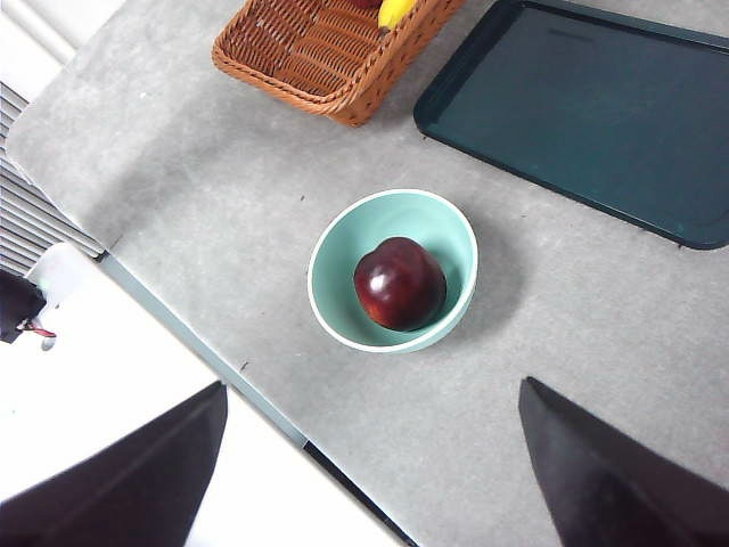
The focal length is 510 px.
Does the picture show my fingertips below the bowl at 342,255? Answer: yes
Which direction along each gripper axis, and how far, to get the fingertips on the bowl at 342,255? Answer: left 24mm, down 56mm, forward 261mm
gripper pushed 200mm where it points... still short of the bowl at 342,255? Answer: yes
